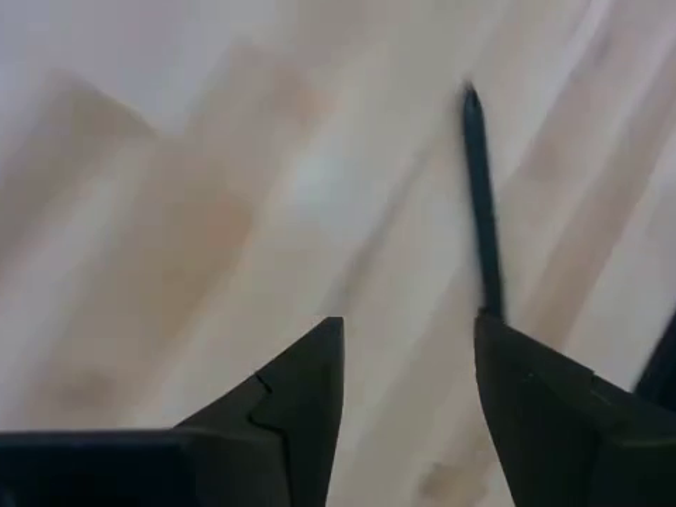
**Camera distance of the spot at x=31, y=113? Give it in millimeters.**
~164 mm

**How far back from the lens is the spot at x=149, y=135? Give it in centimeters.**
~17.4 cm

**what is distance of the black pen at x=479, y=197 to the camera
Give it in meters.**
~0.211 m

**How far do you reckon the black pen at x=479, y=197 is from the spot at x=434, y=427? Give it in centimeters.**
~11.4 cm

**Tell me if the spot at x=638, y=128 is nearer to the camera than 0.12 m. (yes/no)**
no

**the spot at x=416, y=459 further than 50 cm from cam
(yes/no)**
no

